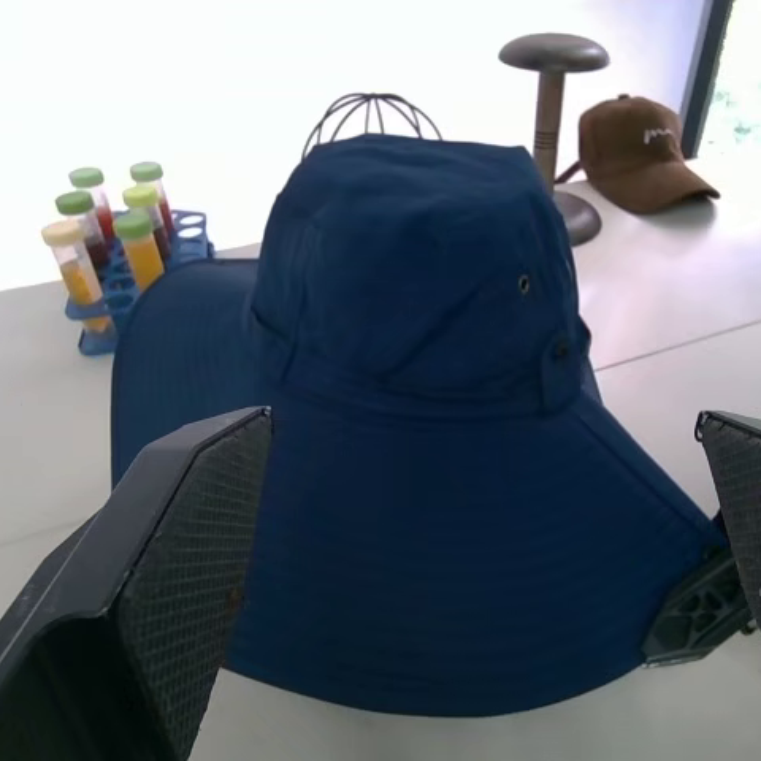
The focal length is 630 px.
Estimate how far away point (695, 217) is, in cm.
75.5
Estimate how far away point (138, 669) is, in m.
0.06
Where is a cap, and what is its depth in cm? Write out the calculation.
Location: (630, 149)
Opposite edges: (591, 185), (677, 140)
Apparent size = √((677 − 591)² + (185 − 140)²) = 97 px
True size ≈ 11.7 cm
Distance = focal length × true size ÷ apparent size = 630 × 11.7 ÷ 97 = 76.0 cm
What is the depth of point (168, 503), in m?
0.07
